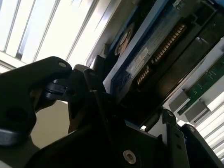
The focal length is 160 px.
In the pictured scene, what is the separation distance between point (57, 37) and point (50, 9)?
0.04 m

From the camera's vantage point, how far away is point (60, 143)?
0.07 meters

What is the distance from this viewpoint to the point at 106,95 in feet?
0.33

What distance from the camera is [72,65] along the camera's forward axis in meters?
0.24

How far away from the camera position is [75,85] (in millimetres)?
104

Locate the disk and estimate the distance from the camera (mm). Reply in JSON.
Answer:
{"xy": [151, 56], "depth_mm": 83}

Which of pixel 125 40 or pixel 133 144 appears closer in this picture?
pixel 133 144

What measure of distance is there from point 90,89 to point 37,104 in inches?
1.21

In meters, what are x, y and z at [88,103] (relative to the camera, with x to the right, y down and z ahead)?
(-0.013, 0.011, 0.094)

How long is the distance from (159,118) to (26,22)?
205mm

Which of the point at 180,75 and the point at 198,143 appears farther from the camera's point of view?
the point at 198,143

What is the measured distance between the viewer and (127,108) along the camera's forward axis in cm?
9.7

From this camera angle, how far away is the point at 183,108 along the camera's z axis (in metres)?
0.24

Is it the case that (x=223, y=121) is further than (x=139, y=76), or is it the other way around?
(x=223, y=121)

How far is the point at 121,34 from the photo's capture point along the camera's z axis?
188 mm

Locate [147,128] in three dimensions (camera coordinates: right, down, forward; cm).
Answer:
(2.6, 3.2, 11.8)

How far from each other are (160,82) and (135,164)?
1.64 inches

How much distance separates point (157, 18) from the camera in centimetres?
9.7
